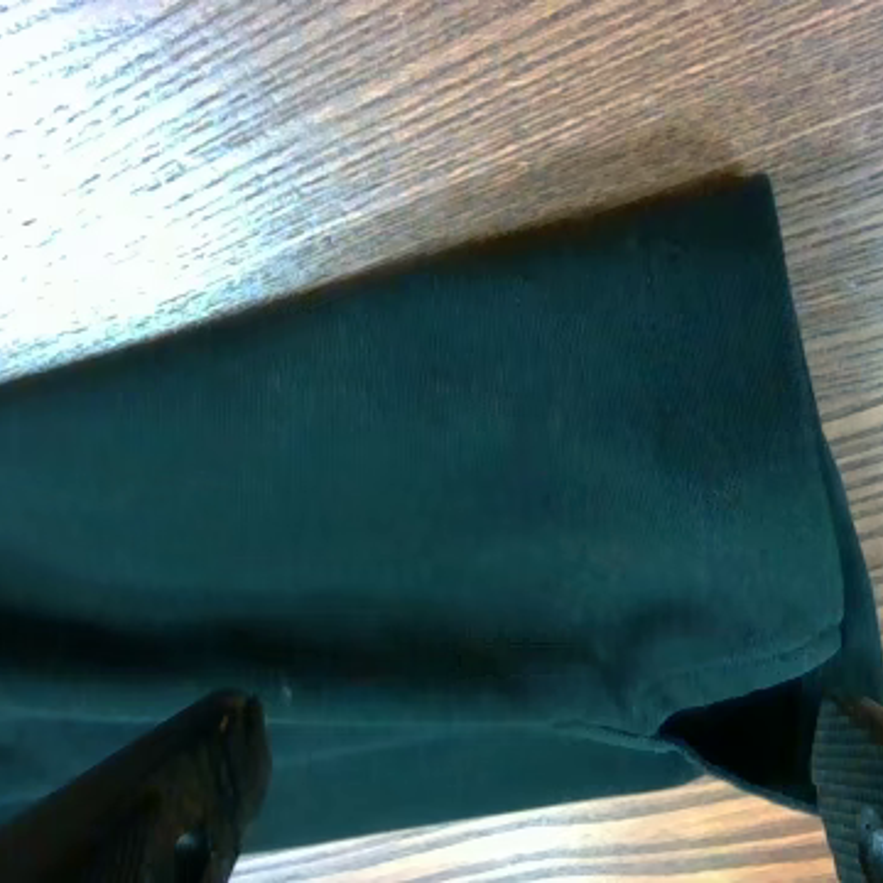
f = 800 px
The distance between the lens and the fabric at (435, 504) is 172mm.
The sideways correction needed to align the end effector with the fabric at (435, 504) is 23mm to the left.
